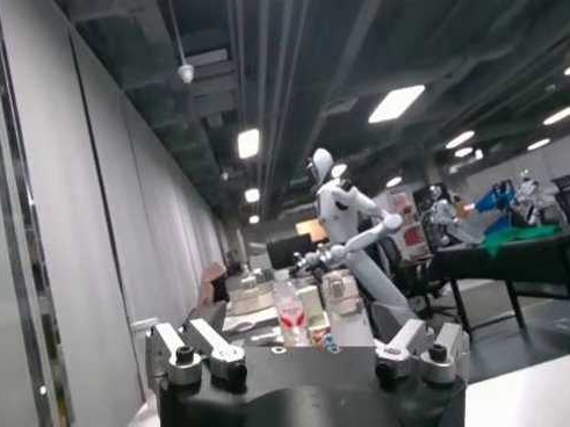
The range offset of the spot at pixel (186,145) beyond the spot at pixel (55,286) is 15.9ft.
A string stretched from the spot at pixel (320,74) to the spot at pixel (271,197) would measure 9.4ft.
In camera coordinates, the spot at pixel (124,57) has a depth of 14.5ft.
